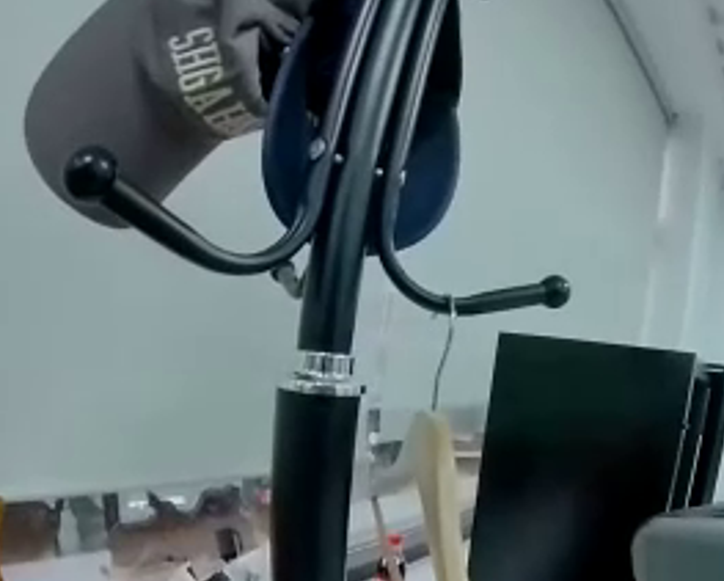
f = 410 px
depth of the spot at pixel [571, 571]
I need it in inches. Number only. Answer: 20.4
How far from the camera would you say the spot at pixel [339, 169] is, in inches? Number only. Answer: 9.9
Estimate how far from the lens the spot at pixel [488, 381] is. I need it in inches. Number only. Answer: 40.9
